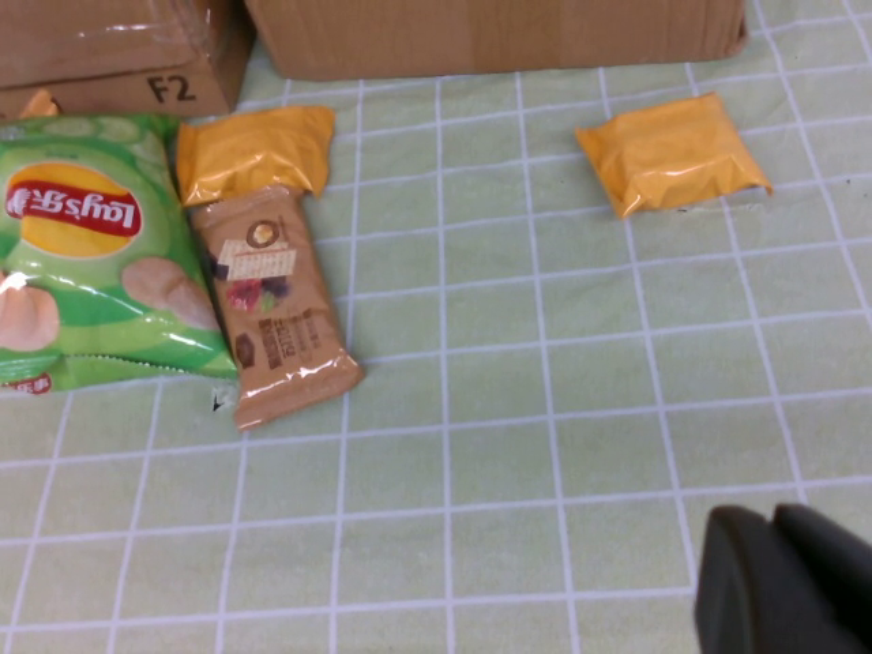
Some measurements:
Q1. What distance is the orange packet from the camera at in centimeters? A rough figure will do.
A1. Roughly 41 centimetres.

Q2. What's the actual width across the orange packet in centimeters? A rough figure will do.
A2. I'd estimate 7 centimetres.

